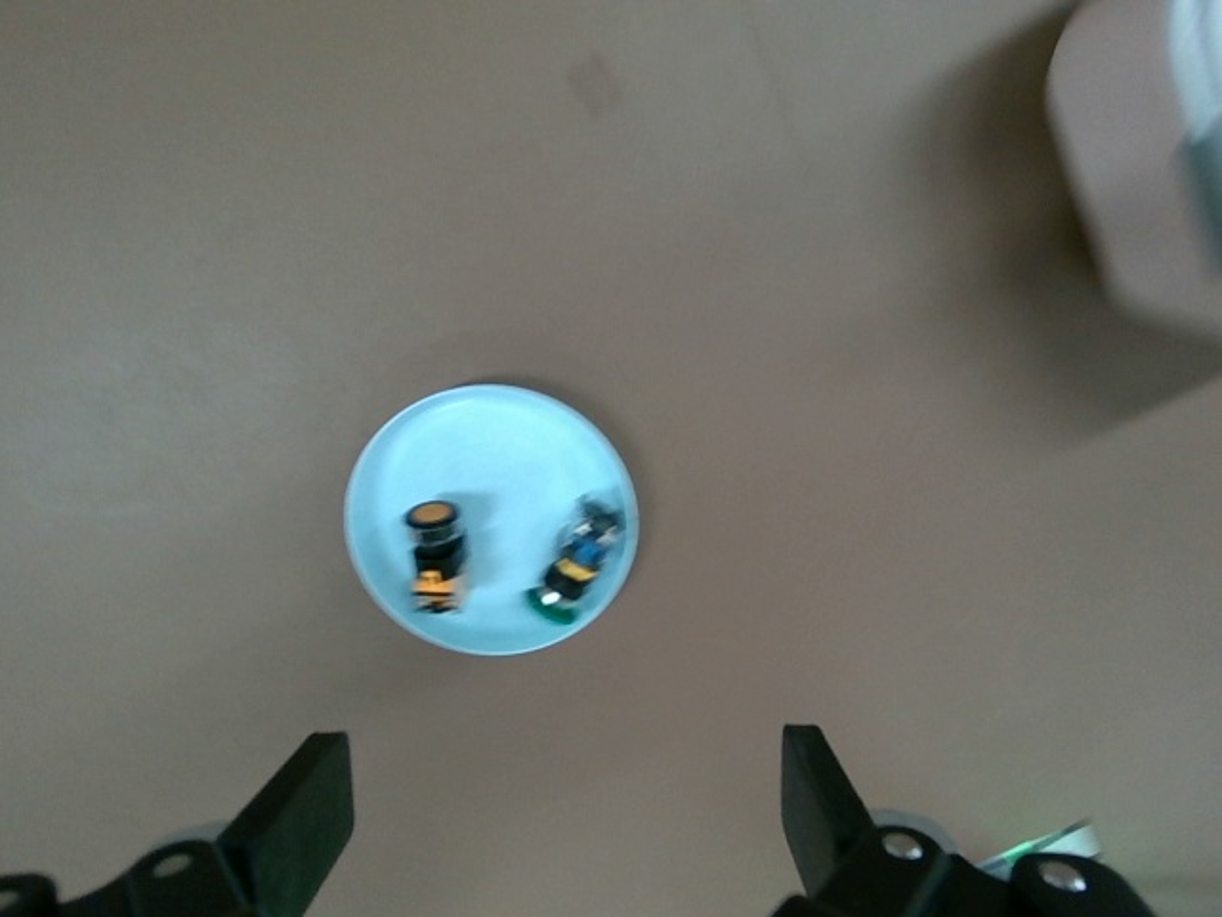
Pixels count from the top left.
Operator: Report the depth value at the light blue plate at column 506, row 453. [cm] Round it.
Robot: Approximately 48 centimetres
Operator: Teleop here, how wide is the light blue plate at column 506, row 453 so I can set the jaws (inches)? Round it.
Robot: Approximately 7 inches
